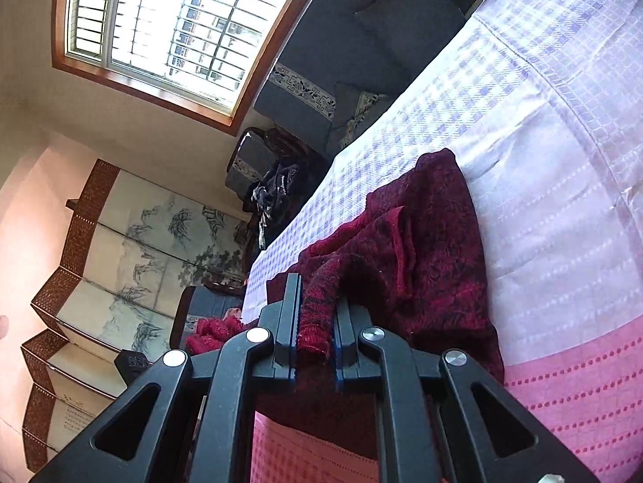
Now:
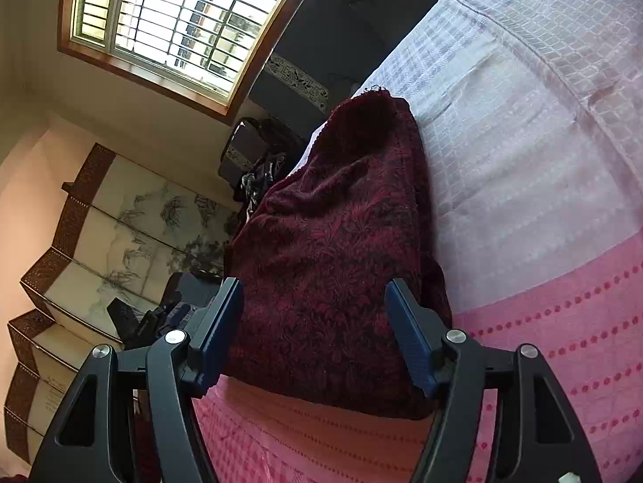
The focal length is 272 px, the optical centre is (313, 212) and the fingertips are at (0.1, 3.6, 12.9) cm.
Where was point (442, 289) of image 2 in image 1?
[496, 345]
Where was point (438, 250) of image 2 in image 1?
[492, 310]
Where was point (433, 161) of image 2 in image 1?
[484, 221]
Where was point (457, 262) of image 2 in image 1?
[509, 323]
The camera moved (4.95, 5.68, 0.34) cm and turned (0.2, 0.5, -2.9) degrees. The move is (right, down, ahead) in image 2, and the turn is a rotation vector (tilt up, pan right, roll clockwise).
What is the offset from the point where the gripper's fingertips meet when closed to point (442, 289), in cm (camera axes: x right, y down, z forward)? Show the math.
Same point in image 1: (496, 345)
Lens distortion: too large to triangulate
Depth by eye ≈ 13.6 cm
Right of the camera ≈ 7.3 cm
Down from the camera ≈ 4.3 cm
Offset = (right, down, depth) - fingertips = (7.3, 4.3, 13.6) - (0.1, 3.6, 12.9) = (7.2, 0.7, 0.7) cm
If I closed now, would that point be between the fingertips? no
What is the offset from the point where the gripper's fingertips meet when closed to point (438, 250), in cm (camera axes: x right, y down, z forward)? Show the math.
Same point in image 1: (492, 310)
Lens distortion: too large to triangulate
Depth by eye ≈ 16.1 cm
Right of the camera ≈ 8.0 cm
Down from the camera ≈ 2.5 cm
Offset = (right, down, depth) - fingertips = (8.0, 2.5, 16.1) - (0.1, 3.6, 12.9) = (7.9, -1.1, 3.2) cm
If I closed now, would that point be between the fingertips? no
